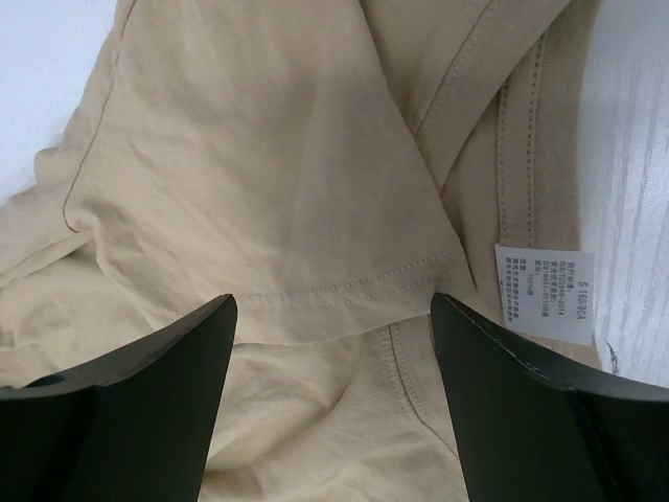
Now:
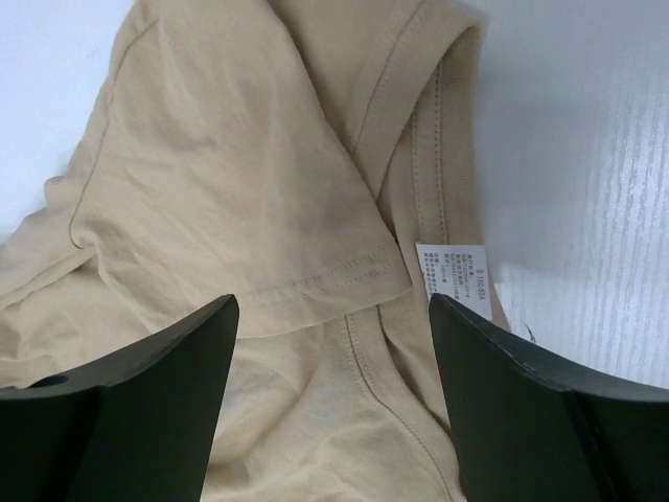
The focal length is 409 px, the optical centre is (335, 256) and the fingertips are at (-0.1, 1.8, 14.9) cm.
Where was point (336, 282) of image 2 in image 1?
[386, 287]
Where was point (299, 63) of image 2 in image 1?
[360, 19]
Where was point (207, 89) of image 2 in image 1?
[239, 48]
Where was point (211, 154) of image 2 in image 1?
[240, 128]
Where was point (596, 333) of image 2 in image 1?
out of view
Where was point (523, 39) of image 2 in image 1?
out of view
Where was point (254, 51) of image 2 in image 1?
[302, 2]
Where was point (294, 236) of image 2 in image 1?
[339, 232]
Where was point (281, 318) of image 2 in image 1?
[315, 325]
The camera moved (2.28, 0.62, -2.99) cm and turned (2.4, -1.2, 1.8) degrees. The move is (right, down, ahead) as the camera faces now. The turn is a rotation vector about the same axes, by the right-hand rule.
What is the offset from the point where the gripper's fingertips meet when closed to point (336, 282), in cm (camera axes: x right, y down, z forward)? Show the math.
In image 1: (386, 287)
Lens distortion: small
Without the rotation = (386, 287) rotated by (-2.4, 1.2, -1.8) degrees = (396, 303)
Shift in x = 396 - 336 = 60 px
Pixels from centre = 396 - 335 = 61 px
Depth = (focal length · move right - pixels from centre · move ahead) / shift = (409 · 2.28 - 61 · (-2.99)) / 60 = (932.52 - (-182.39)) / 60 = 1114.91 / 60 = 18.6 cm
Right of the camera = (x - centre x) · depth / focal length = (336 - 335) · 18.6 / 409 = 0.0 cm
Down from the camera = (y - centre y) · depth / focal length = (282 - 256) · 18.6 / 409 = 1.2 cm
From the fingertips = (right, down, depth) - fingertips = (0.0, 1.2, 18.6) - (-0.1, 1.8, 14.9) = (0.1, -0.6, 3.7) cm
Would closing now pinch that exact spot? no
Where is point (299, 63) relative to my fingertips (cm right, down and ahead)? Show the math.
In image 1: (360, 19)
Lens distortion: small
Without the rotation = (360, 19) rotated by (-2.4, 1.2, -1.8) degrees = (361, 40)
Shift in x = 361 - 299 = 62 px
Pixels from centre = 361 - 335 = 26 px
Depth = (focal length · move right - pixels from centre · move ahead) / shift = (409 · 2.28 - 26 · (-2.99)) / 62 = (932.52 - (-77.74)) / 62 = 1010.26 / 62 = 16.3 cm
Right of the camera = (x - centre x) · depth / focal length = (299 - 335) · 16.3 / 409 = -1.4 cm
Down from the camera = (y - centre y) · depth / focal length = (63 - 256) · 16.3 / 409 = -7.7 cm
From the fingertips = (right, down, depth) - fingertips = (-1.4, -7.7, 16.3) - (-0.1, 1.8, 14.9) = (-1.3, -9.5, 1.4) cm
Would closing now pinch that exact spot? no
